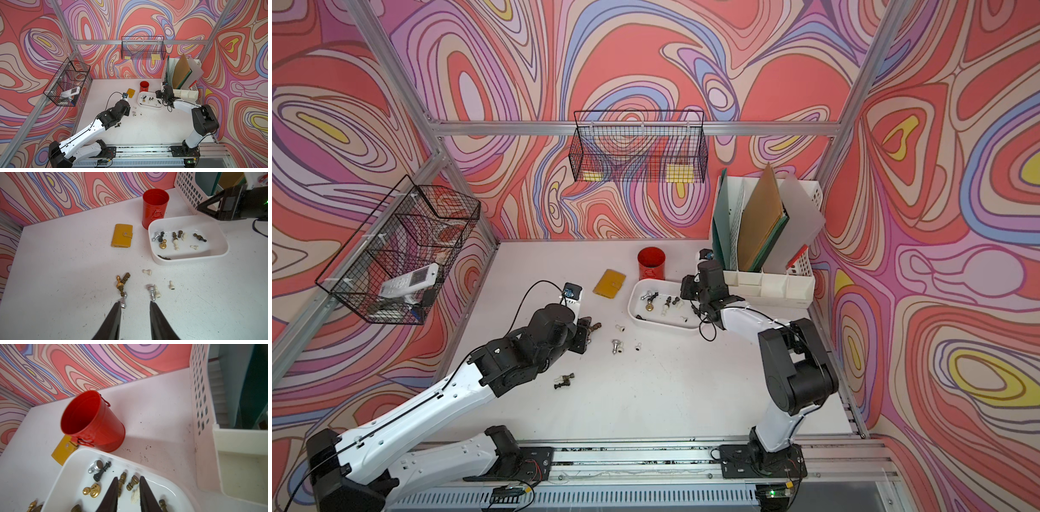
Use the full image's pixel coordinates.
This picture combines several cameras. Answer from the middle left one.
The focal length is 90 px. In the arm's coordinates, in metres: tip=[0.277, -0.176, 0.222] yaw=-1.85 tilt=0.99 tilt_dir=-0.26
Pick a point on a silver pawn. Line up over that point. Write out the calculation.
Silver pawn: pixel (123, 304)
Where the gripper would land: (136, 311)
Error right in the picture ~ -0.038 m
Error up in the picture ~ 0.017 m
Picture right, in the arm's axes = (cos(yaw), sin(yaw)) = (cos(-1.85), sin(-1.85)) = (-0.276, -0.961)
Picture up, in the arm's axes = (-sin(yaw), cos(yaw)) = (0.961, -0.276)
Move = error right * picture right + error up * picture up = -0.038 * (-0.276, -0.961) + 0.017 * (0.961, -0.276) = (0.027, 0.032) m
Goal = tip + move = (0.277, -0.176) + (0.027, 0.032) = (0.304, -0.144) m
Distance to move = sqrt(0.027**2 + 0.032**2) = 0.042 m
Lined up before moving (within 0.02 m)? 0.042 >= 0.02, so no
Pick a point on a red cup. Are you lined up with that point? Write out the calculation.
Red cup: pixel (155, 206)
Where the gripper would land: (136, 311)
Error right in the picture ~ 0.068 m
Error up in the picture ~ 0.283 m
Picture right, in the arm's axes = (cos(yaw), sin(yaw)) = (cos(-1.85), sin(-1.85)) = (-0.276, -0.961)
Picture up, in the arm's axes = (-sin(yaw), cos(yaw)) = (0.961, -0.276)
Move = error right * picture right + error up * picture up = 0.068 * (-0.276, -0.961) + 0.283 * (0.961, -0.276) = (0.253, -0.143) m
Goal = tip + move = (0.277, -0.176) + (0.253, -0.143) = (0.530, -0.319) m
Distance to move = sqrt(0.253**2 + (-0.143)**2) = 0.291 m
Lined up (within 0.02 m)? 0.291 >= 0.02, so no
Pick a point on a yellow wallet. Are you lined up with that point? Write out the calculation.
Yellow wallet: pixel (121, 236)
Where the gripper would land: (136, 311)
Error right in the picture ~ -0.057 m
Error up in the picture ~ 0.250 m
Picture right, in the arm's axes = (cos(yaw), sin(yaw)) = (cos(-1.85), sin(-1.85)) = (-0.276, -0.961)
Picture up, in the arm's axes = (-sin(yaw), cos(yaw)) = (0.961, -0.276)
Move = error right * picture right + error up * picture up = -0.057 * (-0.276, -0.961) + 0.250 * (0.961, -0.276) = (0.256, -0.014) m
Goal = tip + move = (0.277, -0.176) + (0.256, -0.014) = (0.533, -0.190) m
Distance to move = sqrt(0.256**2 + (-0.014)**2) = 0.256 m
Lined up (within 0.02 m)? 0.256 >= 0.02, so no
